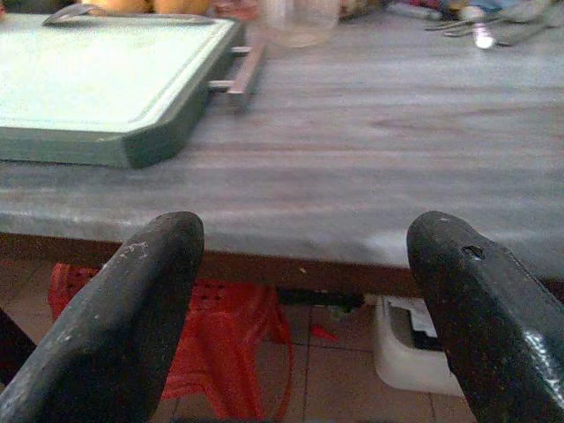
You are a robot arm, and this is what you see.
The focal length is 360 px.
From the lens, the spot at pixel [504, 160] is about 0.21 m away.
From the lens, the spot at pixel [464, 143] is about 0.22 m away.
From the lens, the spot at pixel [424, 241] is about 0.09 m away.
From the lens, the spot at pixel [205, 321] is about 0.42 m away.
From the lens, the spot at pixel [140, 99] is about 0.23 m away.
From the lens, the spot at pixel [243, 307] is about 0.45 m away.
